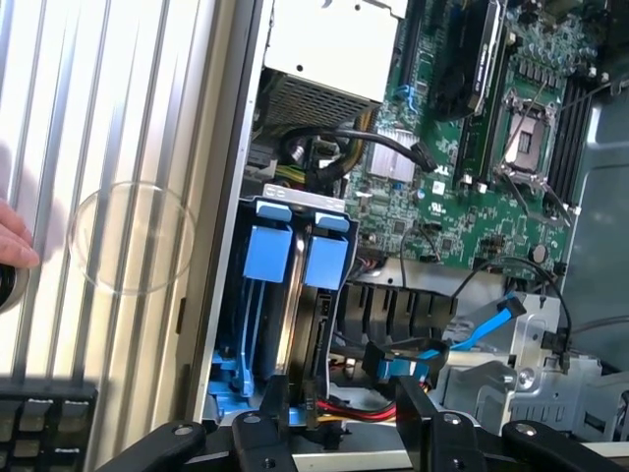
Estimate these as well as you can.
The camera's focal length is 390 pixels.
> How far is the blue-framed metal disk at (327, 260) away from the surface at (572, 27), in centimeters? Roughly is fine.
Roughly 42 cm.
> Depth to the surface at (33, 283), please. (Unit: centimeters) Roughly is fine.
Roughly 30 cm.
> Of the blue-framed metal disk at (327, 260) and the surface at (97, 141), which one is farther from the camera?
The surface at (97, 141).
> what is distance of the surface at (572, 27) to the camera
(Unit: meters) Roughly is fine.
Roughly 0.42 m.
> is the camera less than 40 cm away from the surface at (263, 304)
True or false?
True.
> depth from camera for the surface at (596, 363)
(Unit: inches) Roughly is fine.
Roughly 14 in.
